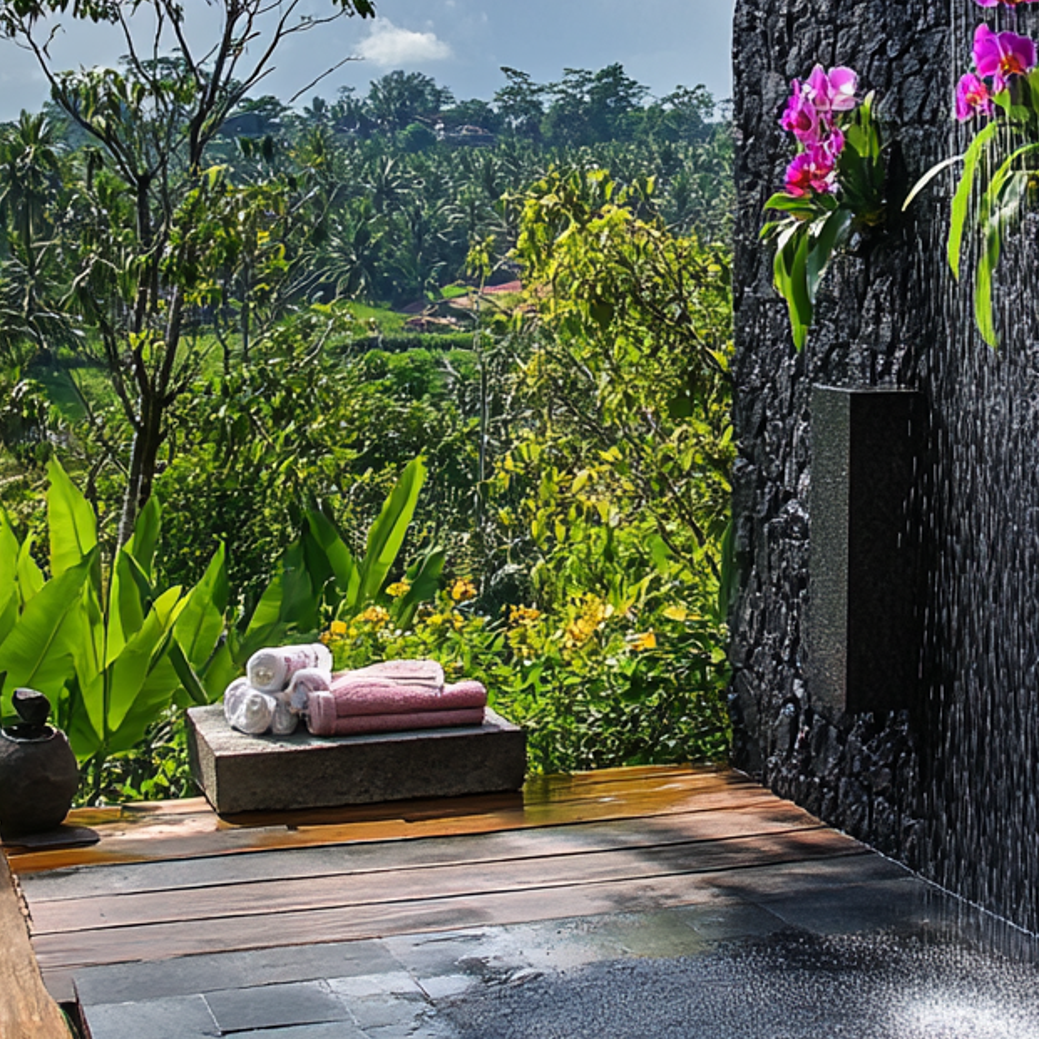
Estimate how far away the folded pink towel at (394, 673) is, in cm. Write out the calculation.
Edge pixels: (332, 676), (444, 674)
Actual span: about 26.2 cm
Apparent span = sqrt((444 - 332)^2 + (676 - 674)^2) = 112 px
Focal length: about 1640 px
Distance from the camera = focal length * actual span / apparent span = 1640 * 26.2 / 112 = 383.6 cm
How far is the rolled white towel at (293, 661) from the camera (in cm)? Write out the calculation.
Edge pixels: (246, 673), (332, 664)
Actual span: about 19.6 cm
Apparent span = sqrt((332 - 246)^2 + (673 - 664)^2) = 86 px
Distance from the camera = focal length * actual span / apparent span = 1640 * 19.6 / 86 = 373.8 cm
